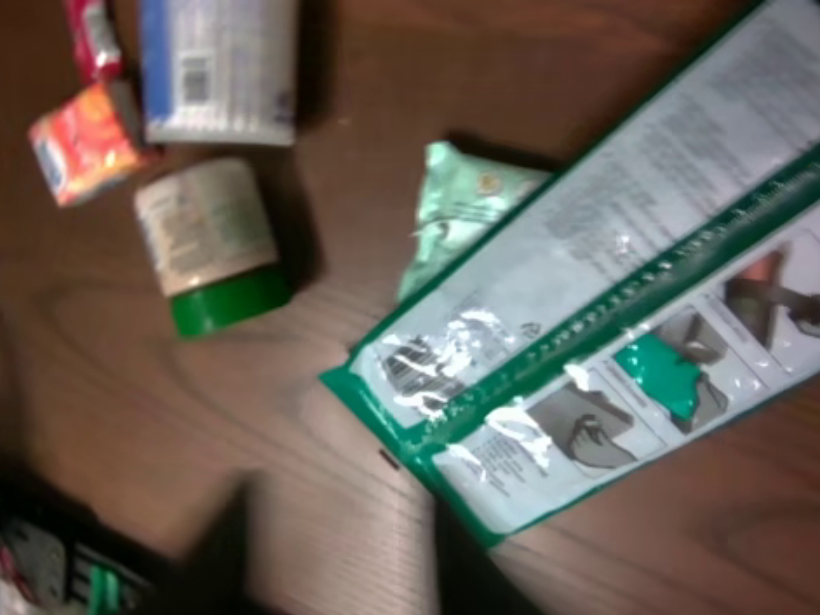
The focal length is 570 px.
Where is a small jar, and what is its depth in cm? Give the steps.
Position in the image: (201, 208)
Edges: (186, 169), (237, 321)
Span in pixels = √((237 - 186)² + (321 - 169)²) = 160 px
Actual span ≈ 8.0 cm
Depth = focal length × actual span / span in pixels = 570 × 8.0 / 160 = 28.5 cm
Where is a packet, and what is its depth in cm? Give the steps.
Position in the image: (679, 281)
Edges: (580, 161), (776, 395)
Span in pixels = √((776 - 580)² + (395 - 161)²) = 305 px
Actual span ≈ 12.8 cm
Depth = focal length × actual span / span in pixels = 570 × 12.8 / 305 = 23.9 cm
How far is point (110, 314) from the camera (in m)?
0.40
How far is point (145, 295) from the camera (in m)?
0.39
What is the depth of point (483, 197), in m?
0.27
